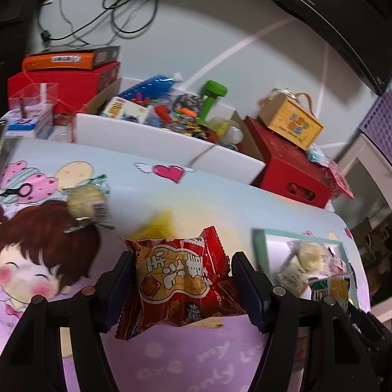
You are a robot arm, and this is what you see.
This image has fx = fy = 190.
closest to lens, the red snack packet @ (179, 280) or the surface at (153, 67): the red snack packet @ (179, 280)
depth reading for the cartoon tablecloth @ (31, 271): 5.1 in
the round wrapped biscuit @ (86, 200) depth estimate: 7.8 in
the surface at (31, 268) camera distance: 5.1 in
the surface at (190, 167) z-depth: 15.0 in
the surface at (77, 279) depth value: 6.0 in
depth to the surface at (271, 182): 18.2 in
distance camera to the surface at (133, 331): 3.1 in
